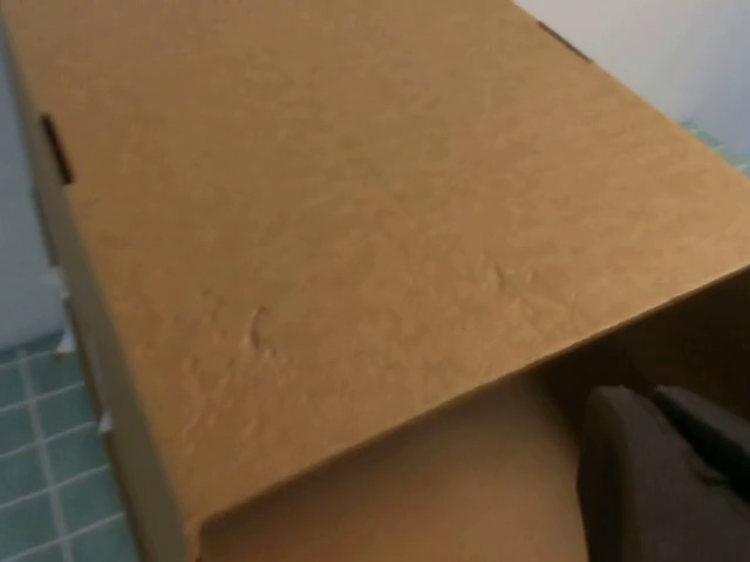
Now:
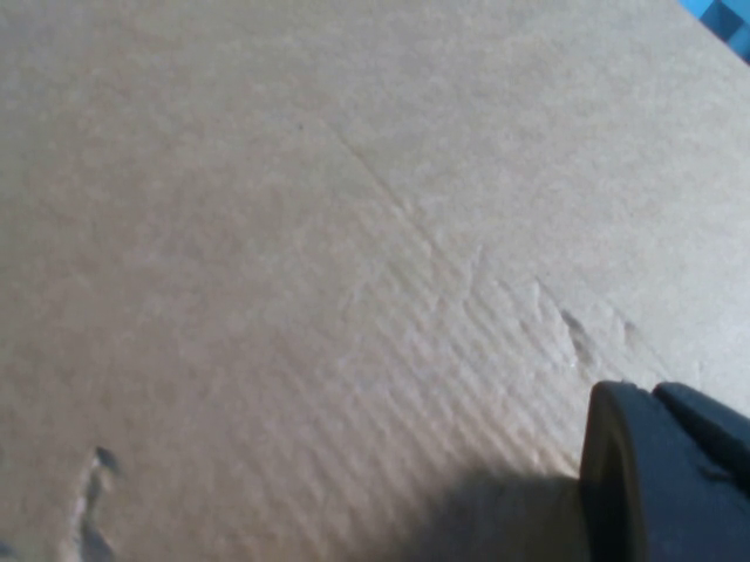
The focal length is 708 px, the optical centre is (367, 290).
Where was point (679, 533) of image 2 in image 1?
on the gripper
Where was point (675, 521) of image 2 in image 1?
on the gripper
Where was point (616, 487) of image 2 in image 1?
on the gripper
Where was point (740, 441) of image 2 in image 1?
on the gripper
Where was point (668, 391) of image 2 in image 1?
on the gripper
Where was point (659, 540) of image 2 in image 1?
on the gripper
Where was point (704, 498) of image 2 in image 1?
on the gripper
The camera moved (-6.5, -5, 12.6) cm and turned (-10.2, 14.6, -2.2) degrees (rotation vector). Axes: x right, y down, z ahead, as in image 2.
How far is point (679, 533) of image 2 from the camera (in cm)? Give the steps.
Same point in image 1: it moves with the camera, so can't triangulate
Depth: about 7.3 cm
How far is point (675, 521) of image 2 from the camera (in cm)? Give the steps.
Same point in image 1: it moves with the camera, so can't triangulate
Depth: about 7.5 cm
